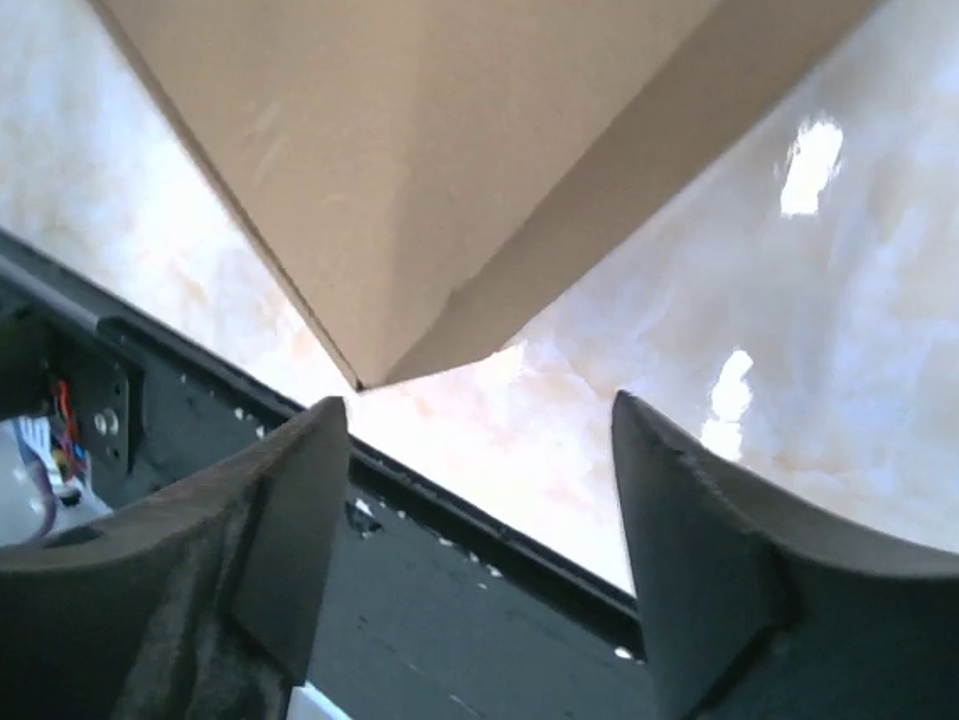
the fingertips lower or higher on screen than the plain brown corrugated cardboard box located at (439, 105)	Lower.
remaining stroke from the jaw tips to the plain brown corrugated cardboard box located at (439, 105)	5 centimeters.
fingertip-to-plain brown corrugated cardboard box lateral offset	Left: 1 centimeter.
